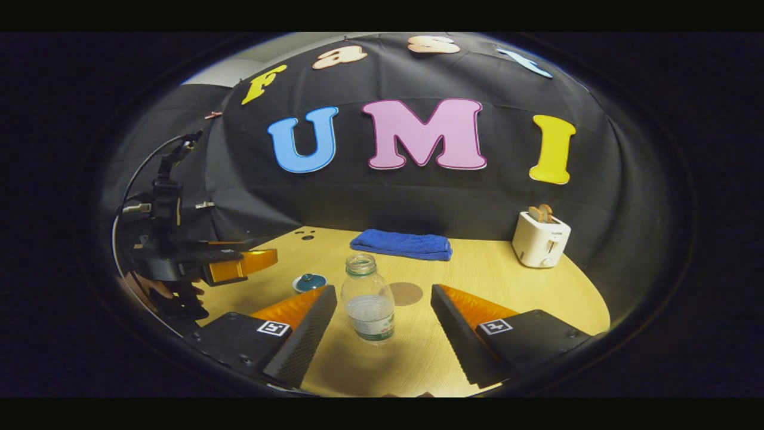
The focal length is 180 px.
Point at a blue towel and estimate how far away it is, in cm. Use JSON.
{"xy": [428, 246], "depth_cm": 57.2}
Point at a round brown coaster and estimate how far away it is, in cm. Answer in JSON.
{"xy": [407, 291], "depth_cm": 39.8}
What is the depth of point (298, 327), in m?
0.077
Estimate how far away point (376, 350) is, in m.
0.233
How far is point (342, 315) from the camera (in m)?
0.318
